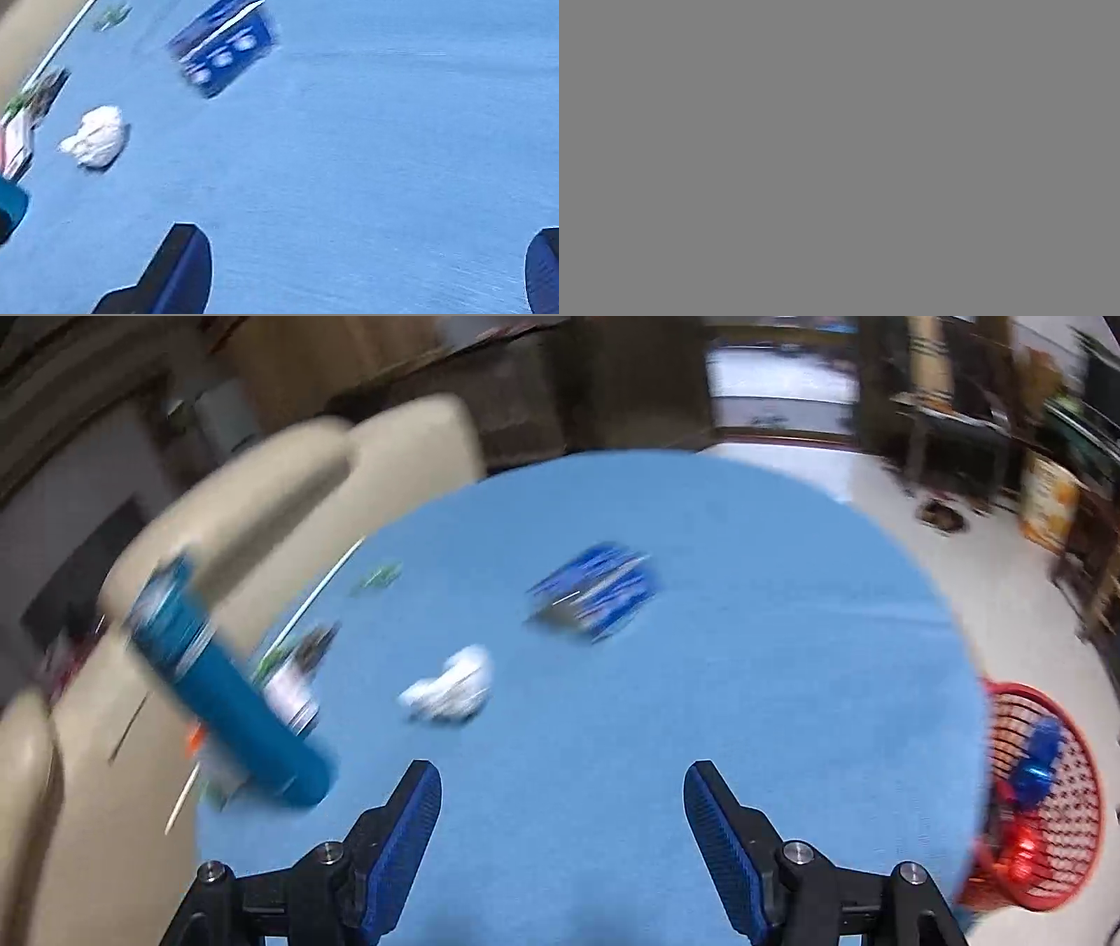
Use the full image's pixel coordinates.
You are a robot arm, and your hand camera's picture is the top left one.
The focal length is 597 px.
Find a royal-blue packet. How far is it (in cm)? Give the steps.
Location: (225, 44)
Edges: (182, 76), (265, 7)
Apparent size = √((265 - 182)² + (76 - 7)²) = 108 px
Real size ≈ 9.5 cm
Distance = focal length · real size / apparent size = 597 · 9.5 / 108 = 52.5 cm
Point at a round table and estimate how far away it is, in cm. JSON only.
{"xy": [402, 128], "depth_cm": 38.3}
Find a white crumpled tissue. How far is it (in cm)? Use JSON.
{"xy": [96, 135], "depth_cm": 50.6}
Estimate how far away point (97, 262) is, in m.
0.443
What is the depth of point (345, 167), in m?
0.384
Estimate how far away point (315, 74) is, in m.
0.469
